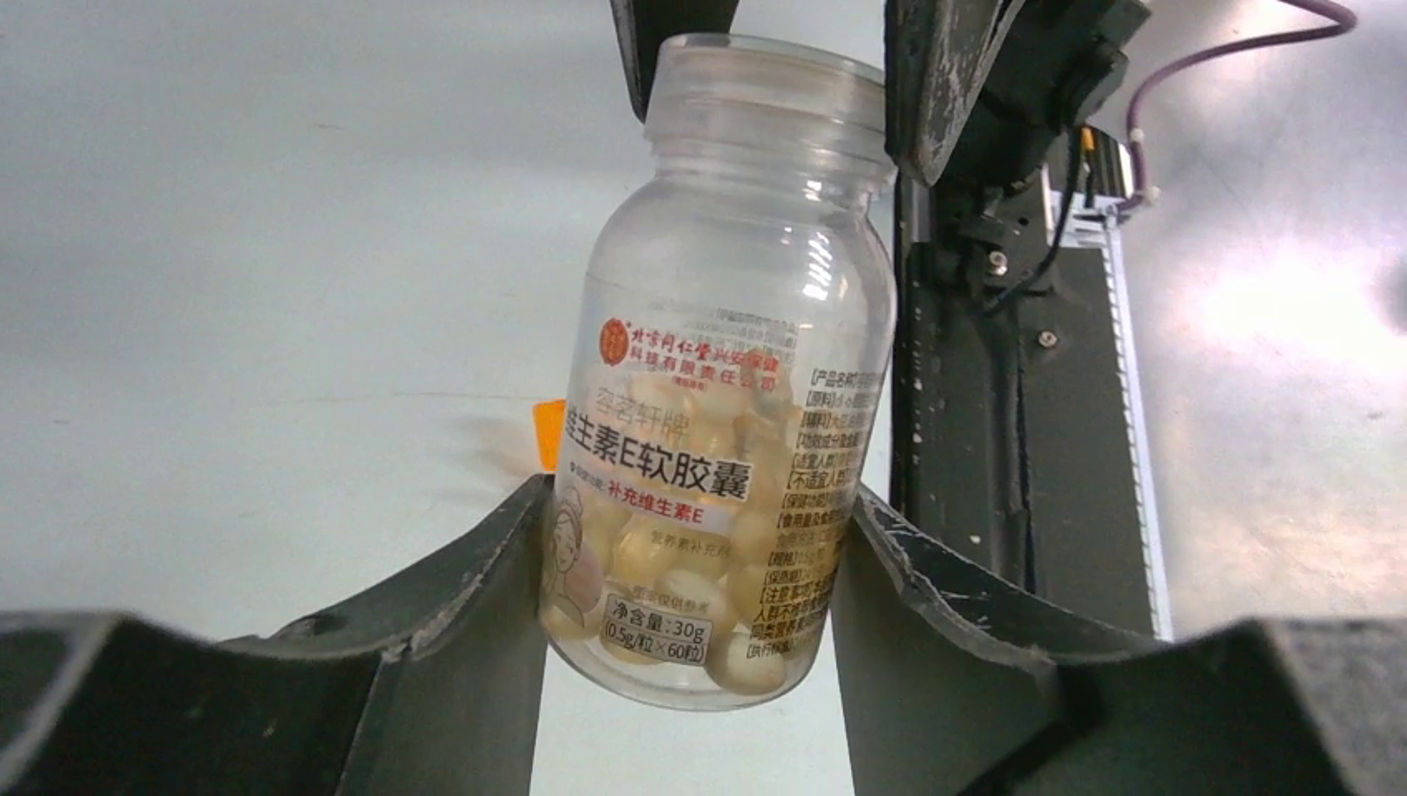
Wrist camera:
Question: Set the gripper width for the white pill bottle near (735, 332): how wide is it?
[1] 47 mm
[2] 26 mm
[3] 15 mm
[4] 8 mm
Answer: [1] 47 mm

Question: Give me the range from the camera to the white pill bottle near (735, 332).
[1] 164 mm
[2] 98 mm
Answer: [2] 98 mm

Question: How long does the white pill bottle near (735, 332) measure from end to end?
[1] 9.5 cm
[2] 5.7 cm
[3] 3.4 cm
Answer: [1] 9.5 cm

